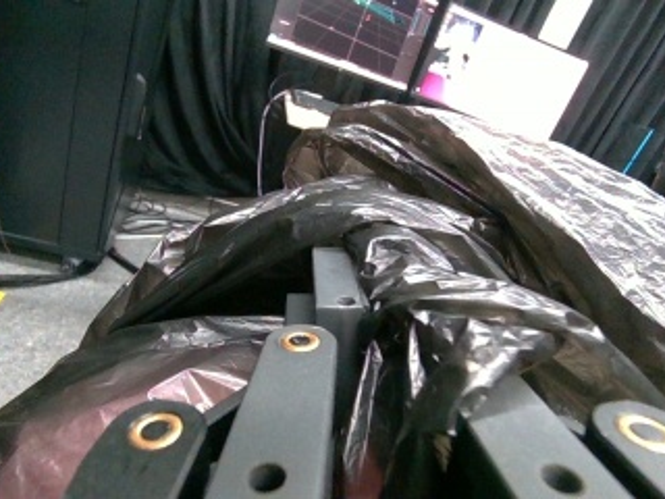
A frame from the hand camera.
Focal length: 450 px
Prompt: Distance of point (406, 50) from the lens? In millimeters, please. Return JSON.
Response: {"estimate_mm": 1759}

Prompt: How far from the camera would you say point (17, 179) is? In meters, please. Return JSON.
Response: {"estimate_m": 1.302}

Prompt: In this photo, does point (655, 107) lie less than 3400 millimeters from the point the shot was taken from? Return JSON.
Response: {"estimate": true}

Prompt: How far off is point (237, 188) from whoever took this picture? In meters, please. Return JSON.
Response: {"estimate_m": 2.207}

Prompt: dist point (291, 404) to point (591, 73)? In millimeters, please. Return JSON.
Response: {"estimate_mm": 2534}

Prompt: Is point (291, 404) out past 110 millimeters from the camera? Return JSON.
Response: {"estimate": false}

